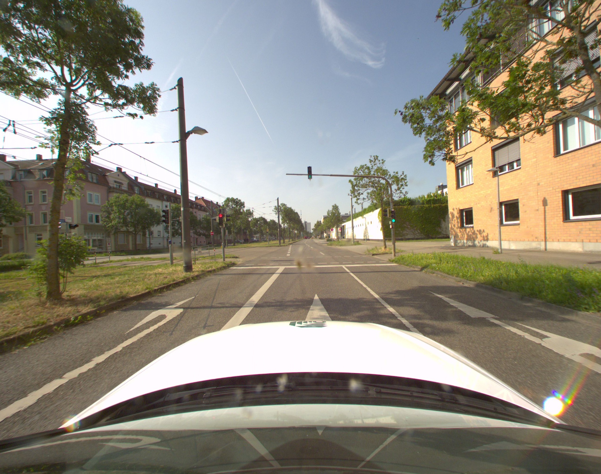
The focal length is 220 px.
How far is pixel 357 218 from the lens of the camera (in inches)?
2275

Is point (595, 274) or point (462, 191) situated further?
point (462, 191)

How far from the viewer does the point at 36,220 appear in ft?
120

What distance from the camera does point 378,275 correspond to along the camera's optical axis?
8538mm

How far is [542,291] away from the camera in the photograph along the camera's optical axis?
474 centimetres

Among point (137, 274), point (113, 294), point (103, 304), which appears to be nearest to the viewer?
point (103, 304)

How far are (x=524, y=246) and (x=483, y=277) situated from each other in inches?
411

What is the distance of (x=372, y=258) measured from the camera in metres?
15.4

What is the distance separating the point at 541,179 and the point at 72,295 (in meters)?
19.9

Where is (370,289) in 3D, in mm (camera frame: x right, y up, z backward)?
(1871, -1520, -6420)

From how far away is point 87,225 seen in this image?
125 ft

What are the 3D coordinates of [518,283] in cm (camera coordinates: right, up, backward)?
(511, -113, -537)

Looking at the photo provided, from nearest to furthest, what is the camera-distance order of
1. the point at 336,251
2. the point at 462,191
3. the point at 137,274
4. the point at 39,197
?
the point at 137,274
the point at 462,191
the point at 336,251
the point at 39,197

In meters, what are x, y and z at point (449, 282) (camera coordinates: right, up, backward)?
(4.53, -1.44, -7.05)

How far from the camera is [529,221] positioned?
42.0 feet

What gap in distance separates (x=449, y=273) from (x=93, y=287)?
1147 cm

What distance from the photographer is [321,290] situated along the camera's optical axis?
6.17 metres

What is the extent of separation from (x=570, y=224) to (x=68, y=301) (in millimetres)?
18961

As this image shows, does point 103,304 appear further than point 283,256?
No

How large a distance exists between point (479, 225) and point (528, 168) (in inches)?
194

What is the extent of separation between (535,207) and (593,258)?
460cm

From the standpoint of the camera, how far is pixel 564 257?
9530 millimetres

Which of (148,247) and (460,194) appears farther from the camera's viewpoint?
(148,247)
